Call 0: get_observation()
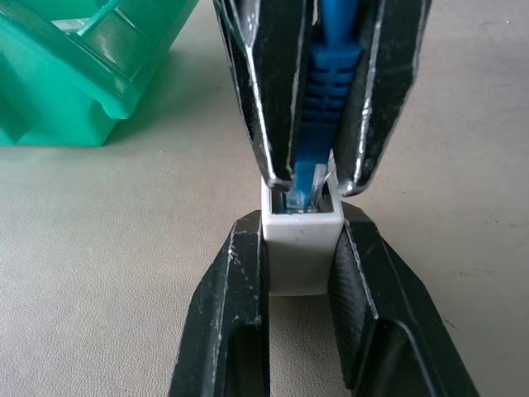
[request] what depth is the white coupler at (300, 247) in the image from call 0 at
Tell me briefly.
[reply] Maybe 3.0 inches.
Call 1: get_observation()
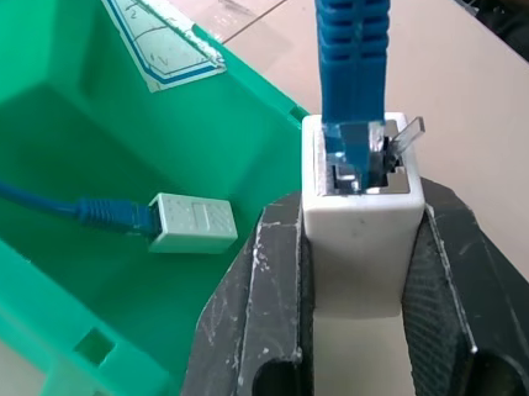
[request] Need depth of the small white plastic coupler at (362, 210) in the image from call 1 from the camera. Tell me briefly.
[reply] Roughly 2.9 inches from the viewpoint.
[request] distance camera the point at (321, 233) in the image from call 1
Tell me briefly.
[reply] 3.0 inches.
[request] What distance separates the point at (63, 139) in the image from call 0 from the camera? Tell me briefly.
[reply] Around 5.3 inches.
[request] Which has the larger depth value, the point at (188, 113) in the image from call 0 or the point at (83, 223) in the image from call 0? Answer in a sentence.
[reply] It's the point at (188, 113) in the image from call 0.
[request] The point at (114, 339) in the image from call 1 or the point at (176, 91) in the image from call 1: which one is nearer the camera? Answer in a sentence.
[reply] The nearer one is the point at (114, 339) in the image from call 1.
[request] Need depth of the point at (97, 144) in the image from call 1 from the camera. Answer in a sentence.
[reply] The camera is 9.5 inches from the point at (97, 144) in the image from call 1.
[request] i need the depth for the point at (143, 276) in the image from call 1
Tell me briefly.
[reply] 8.3 inches, roughly.
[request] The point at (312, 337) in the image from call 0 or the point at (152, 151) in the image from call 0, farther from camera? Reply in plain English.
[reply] The point at (152, 151) in the image from call 0, I'd say.
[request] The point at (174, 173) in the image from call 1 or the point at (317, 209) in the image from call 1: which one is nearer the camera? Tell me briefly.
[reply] The point at (317, 209) in the image from call 1.
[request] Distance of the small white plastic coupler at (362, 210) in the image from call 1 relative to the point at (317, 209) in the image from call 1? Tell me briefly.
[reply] Around 0.3 inches.
